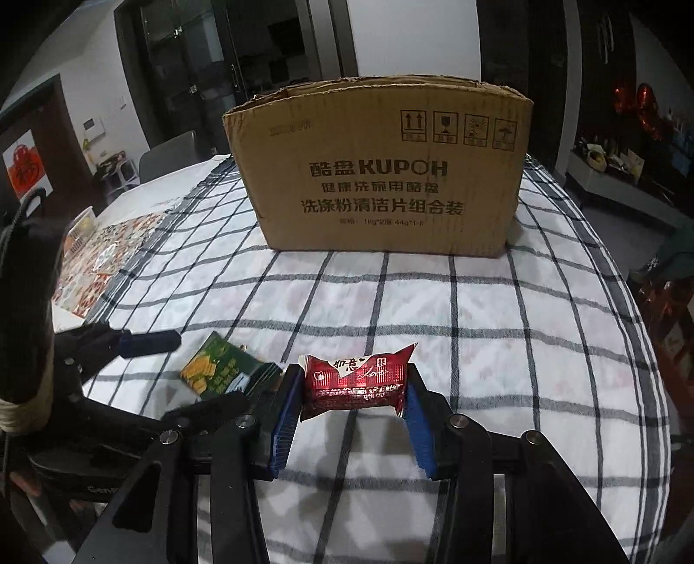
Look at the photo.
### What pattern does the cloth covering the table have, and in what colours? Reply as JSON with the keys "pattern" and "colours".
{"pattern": "checked", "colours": ["white", "dark grey"]}

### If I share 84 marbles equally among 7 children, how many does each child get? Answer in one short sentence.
Each child gets 12 marbles.

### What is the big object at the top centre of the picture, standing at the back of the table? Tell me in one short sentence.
It is a brown cardboard box with Chinese writing on it.

### What depth would a depth sensor at the camera report for the checked tablecloth near 499,313?
Around 19.0 centimeters.

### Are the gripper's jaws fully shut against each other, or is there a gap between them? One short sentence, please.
There is a gap between the jaws, so the gripper is not fully shut.

